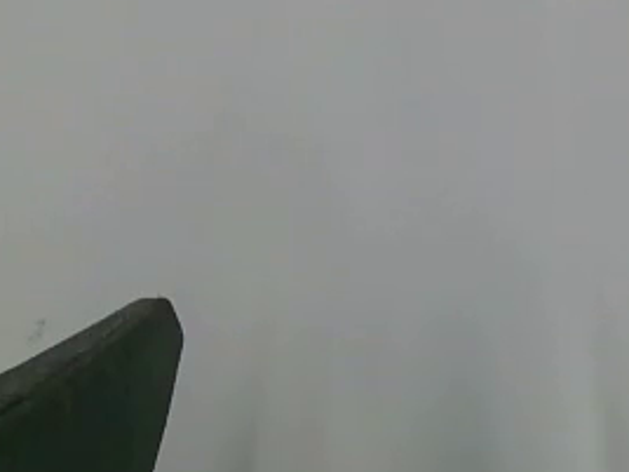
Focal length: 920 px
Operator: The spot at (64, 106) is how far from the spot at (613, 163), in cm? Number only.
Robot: 19.8
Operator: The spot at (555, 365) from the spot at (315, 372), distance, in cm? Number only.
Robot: 6.8
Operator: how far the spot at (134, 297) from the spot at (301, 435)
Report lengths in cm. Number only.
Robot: 7.4
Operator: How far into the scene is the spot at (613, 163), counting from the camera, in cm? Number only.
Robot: 27.8
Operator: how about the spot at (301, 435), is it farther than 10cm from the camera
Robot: Yes.
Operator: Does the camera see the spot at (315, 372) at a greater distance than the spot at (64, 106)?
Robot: No.
